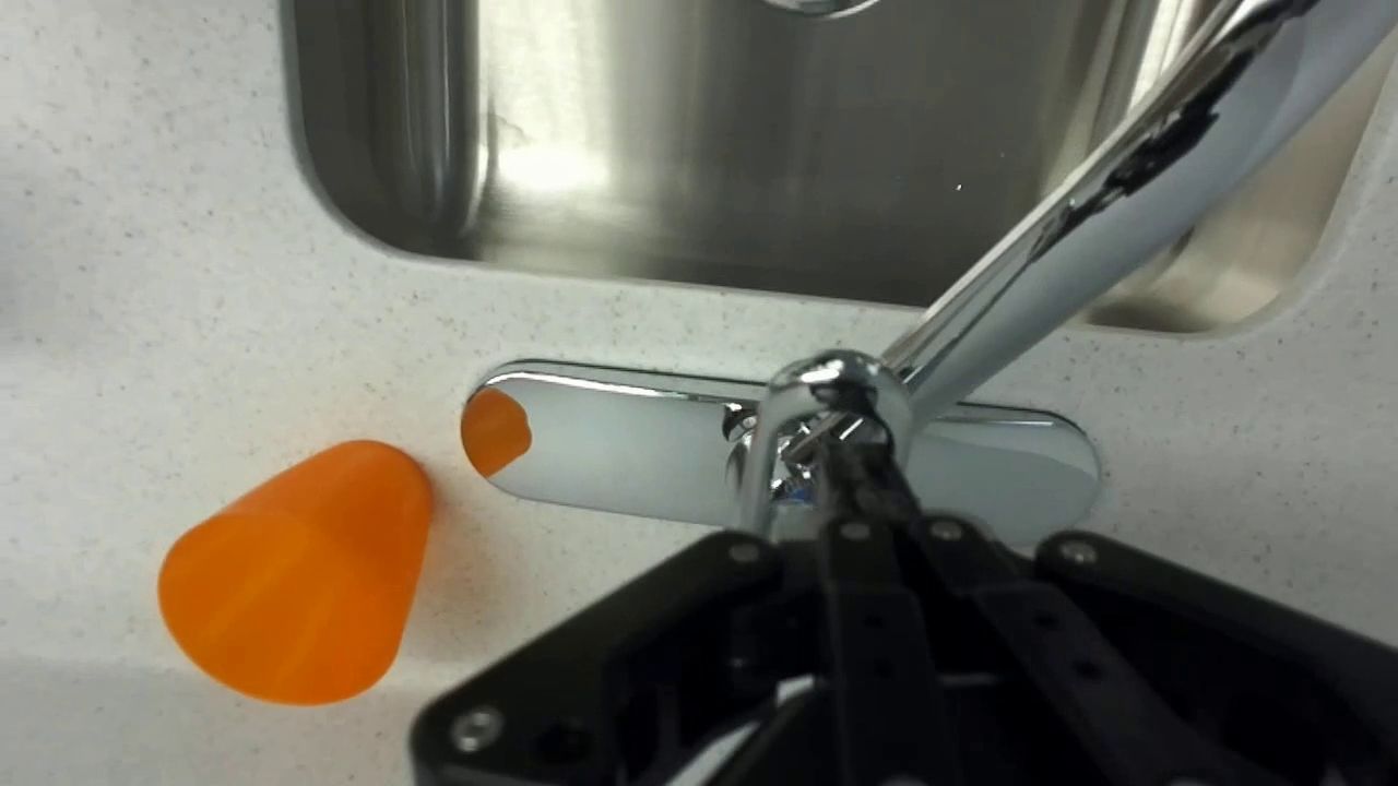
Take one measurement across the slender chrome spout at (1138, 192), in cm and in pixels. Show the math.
Actual span: about 2.5 cm
Edges: (1095, 151), (1181, 234)
Apparent span = sqrt((1181 - 1095)^2 + (234 - 151)^2) = 120 px
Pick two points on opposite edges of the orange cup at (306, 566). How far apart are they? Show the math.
Actual span: about 7.8 cm
Edges: (255, 488), (378, 678)
Apparent span = sqrt((378 - 255)^2 + (678 - 488)^2) = 226 px
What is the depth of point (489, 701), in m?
0.090
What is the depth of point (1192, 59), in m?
0.151
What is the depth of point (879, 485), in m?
0.146
